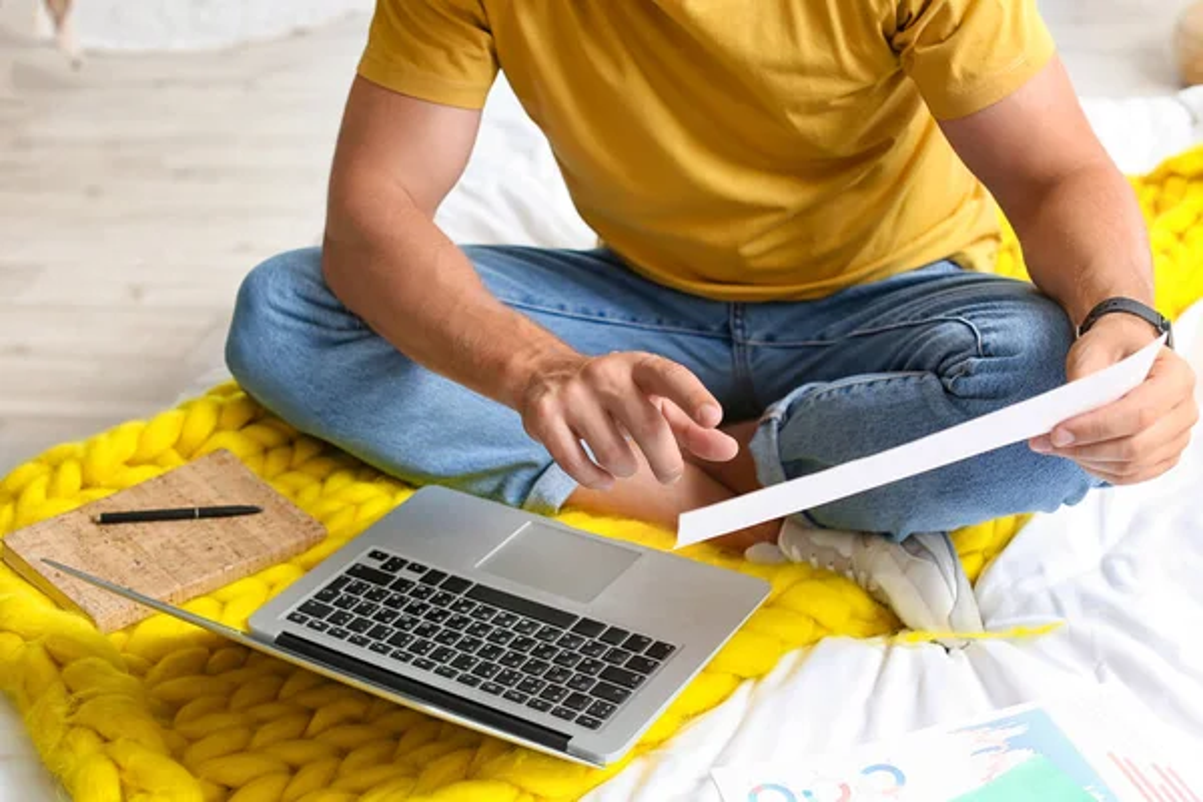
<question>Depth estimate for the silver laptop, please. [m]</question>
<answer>roughly 1.75 metres</answer>
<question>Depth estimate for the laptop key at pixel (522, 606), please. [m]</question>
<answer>roughly 1.76 metres</answer>
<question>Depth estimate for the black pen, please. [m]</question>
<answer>roughly 1.95 metres</answer>
